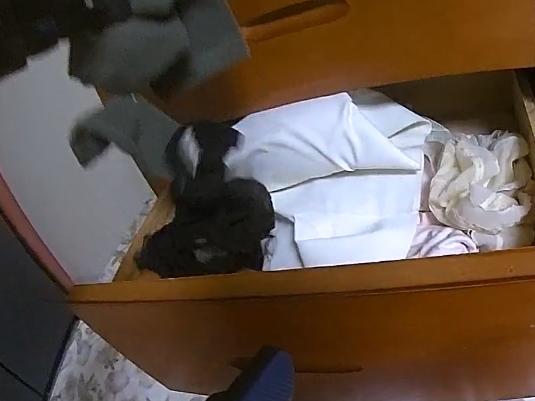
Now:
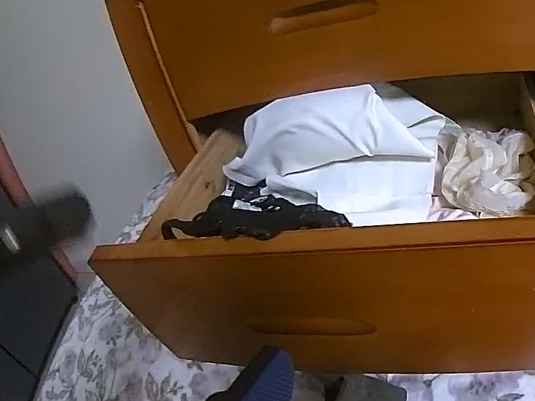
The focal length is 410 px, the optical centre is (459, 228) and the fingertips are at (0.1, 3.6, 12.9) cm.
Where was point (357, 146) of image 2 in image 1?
[335, 162]
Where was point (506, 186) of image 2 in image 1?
[499, 199]
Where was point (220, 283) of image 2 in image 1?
[202, 324]
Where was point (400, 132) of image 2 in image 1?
[381, 144]
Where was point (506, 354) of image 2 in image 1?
[507, 387]
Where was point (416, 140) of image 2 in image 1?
[399, 151]
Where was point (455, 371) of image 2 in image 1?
out of view
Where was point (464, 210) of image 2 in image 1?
[454, 228]
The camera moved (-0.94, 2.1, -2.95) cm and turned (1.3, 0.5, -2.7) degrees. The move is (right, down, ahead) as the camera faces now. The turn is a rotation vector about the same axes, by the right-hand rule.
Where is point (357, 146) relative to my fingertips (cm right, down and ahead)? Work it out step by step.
Same point in image 1: (335, 162)
Lens distortion: small
Without the rotation = (335, 162) rotated by (-1.3, -0.5, 2.7) degrees = (335, 166)
Shift in x = 335 - 357 = -22 px
Pixels from centre = 335 - 459 = -124 px
Depth = (focal length * move right - pixels from centre * move ahead) / shift = (410 * (-0.94) - (-124) * (-2.95)) / (-22) = (-385.4 - 365.8) / (-22) = -751.2 / (-22) = 34.1 cm
Right of the camera ≈ -8.8 cm
Down from the camera ≈ -7.1 cm
From the fingertips = (right, down, depth) - fingertips = (-8.8, -7.1, 34.1) - (0.1, 3.6, 12.9) = (-8.9, -10.7, 21.2) cm
Between the fingers? no
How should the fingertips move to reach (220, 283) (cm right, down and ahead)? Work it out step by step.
Same point in image 1: (202, 324)
Lens distortion: too large to triangulate
Depth by eye ≈ 23.5 cm
Right of the camera ≈ -15.8 cm
Down from the camera ≈ 3.6 cm
From the fingertips = (right, down, depth) - fingertips = (-15.8, 3.6, 23.5) - (0.1, 3.6, 12.9) = (-15.9, 0.0, 10.6) cm
Between the fingers? no
